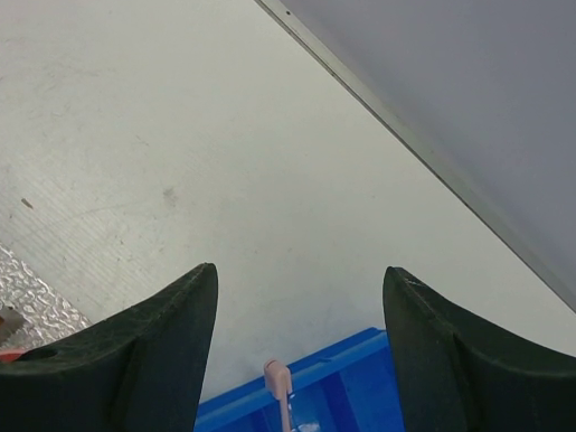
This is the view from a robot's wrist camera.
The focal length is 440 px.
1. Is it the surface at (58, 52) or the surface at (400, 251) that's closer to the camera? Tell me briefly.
The surface at (58, 52).
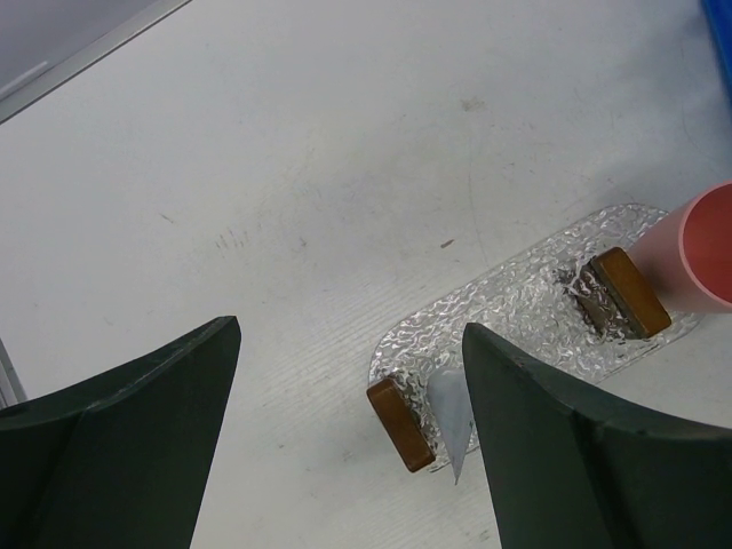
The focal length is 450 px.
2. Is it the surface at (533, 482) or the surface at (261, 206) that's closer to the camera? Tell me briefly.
The surface at (533, 482).
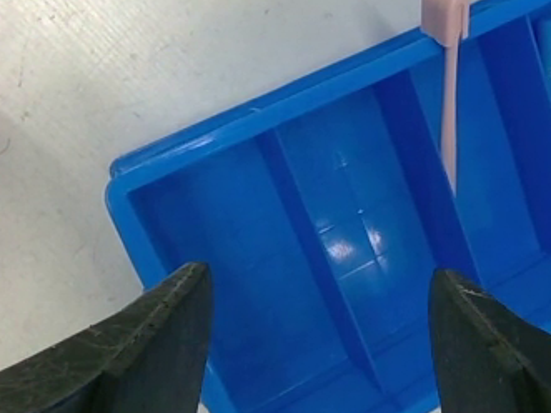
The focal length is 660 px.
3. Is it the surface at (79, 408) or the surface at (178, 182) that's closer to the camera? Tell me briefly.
The surface at (79, 408).
